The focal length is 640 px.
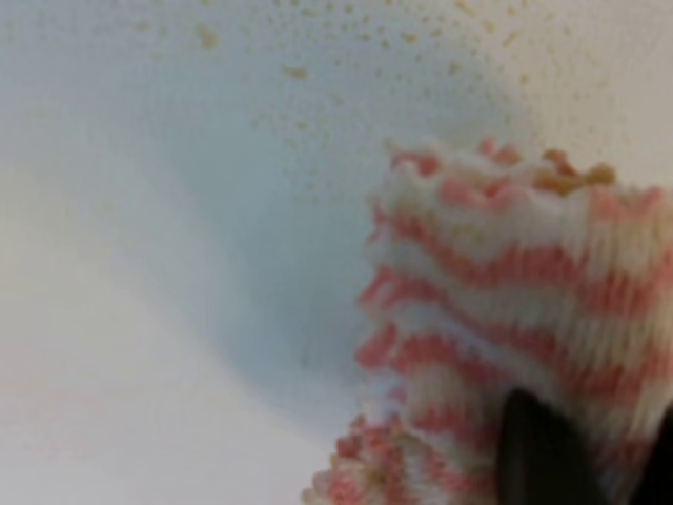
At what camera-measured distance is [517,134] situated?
18.8cm

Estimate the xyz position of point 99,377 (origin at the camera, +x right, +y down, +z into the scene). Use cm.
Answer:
(-6.7, 3.1, 19.0)

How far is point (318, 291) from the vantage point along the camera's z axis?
0.620 feet

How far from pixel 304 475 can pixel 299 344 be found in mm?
38

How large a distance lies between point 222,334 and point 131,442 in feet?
0.136

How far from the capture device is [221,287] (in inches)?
7.45

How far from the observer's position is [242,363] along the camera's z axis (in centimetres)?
19.0

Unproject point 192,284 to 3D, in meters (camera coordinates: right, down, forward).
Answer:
(-0.039, 0.004, 0.189)

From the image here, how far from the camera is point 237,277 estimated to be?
189 mm

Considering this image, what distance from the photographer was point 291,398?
189mm

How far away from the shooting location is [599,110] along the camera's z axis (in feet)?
0.617

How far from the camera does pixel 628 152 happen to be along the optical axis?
0.188m

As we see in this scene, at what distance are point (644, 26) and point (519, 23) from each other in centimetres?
3.6

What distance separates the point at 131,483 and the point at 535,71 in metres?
0.169

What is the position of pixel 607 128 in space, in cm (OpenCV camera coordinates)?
(8.2, -4.1, 18.8)

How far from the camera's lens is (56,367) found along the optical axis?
0.190 metres

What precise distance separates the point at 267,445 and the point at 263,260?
0.055 metres

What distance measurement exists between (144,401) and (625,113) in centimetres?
16.4
